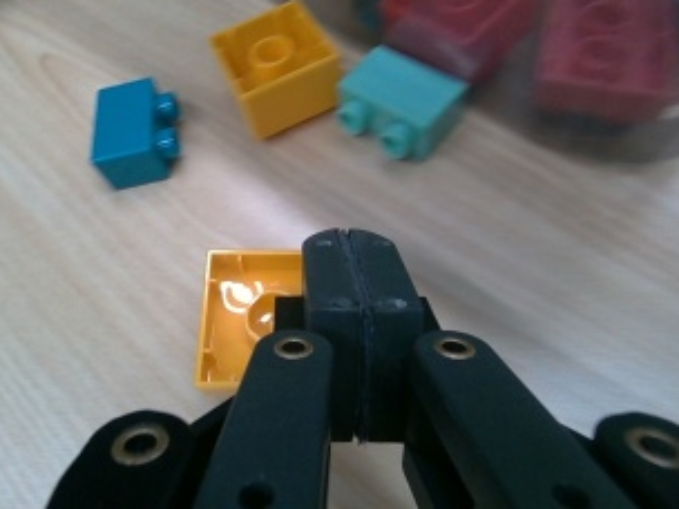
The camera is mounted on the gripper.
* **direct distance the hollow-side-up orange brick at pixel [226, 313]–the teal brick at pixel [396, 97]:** 7.8cm
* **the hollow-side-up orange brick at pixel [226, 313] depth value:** 10.8cm
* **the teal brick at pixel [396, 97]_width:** 3.4cm
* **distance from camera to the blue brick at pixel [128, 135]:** 14.8cm
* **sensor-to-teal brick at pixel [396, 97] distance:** 13.8cm
